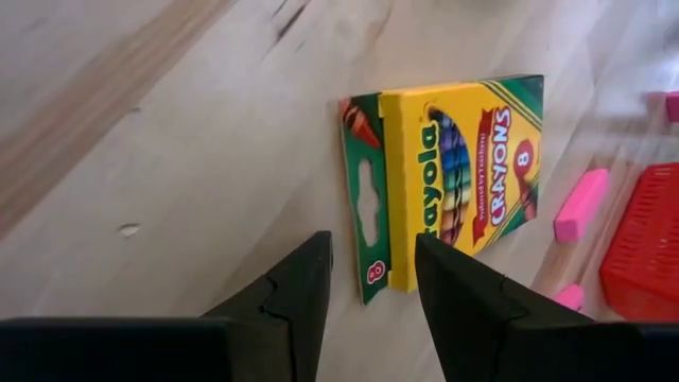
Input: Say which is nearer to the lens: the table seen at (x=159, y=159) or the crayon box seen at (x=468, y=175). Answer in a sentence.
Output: The closer one is the table.
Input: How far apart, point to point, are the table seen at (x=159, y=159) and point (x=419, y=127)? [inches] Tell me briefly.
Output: About 2.8 inches, straight-line.
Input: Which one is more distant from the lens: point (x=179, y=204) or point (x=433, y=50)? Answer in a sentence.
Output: That would be point (x=433, y=50).
